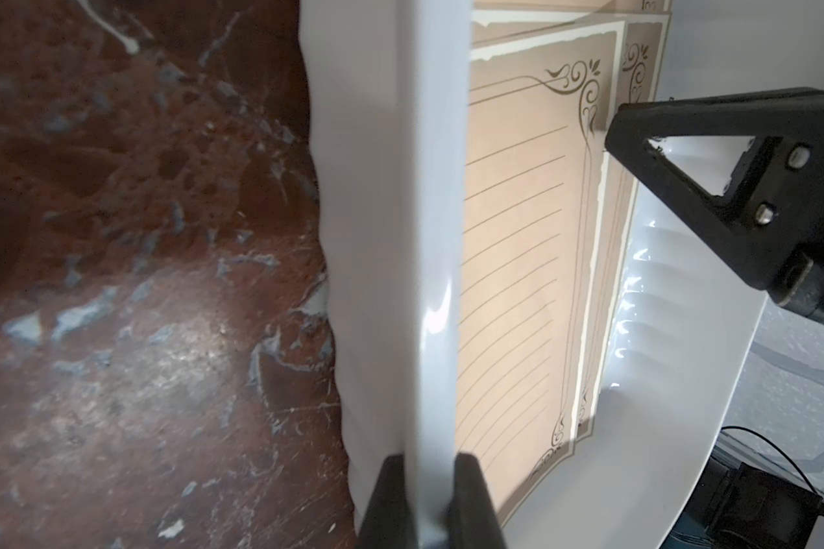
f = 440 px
Q: hmm, the top sheet at x=527, y=246... left of my hand or right? Answer in a sentence.
A: To reach the top sheet at x=527, y=246, the hand has to go right.
Q: Along the gripper's pointing direction, would the top sheet at x=527, y=246 lie beyond a 50 mm advance?
A: Yes
